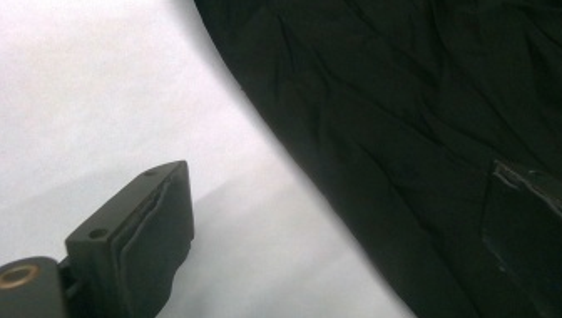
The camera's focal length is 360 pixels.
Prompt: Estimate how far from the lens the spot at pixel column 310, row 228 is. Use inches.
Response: 4.8 inches.

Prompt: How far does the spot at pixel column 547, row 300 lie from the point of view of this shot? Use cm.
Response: 6.8 centimetres.

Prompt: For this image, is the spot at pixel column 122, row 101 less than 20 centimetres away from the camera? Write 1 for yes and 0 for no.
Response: 1

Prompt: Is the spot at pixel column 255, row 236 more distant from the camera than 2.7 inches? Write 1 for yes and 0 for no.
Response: 1

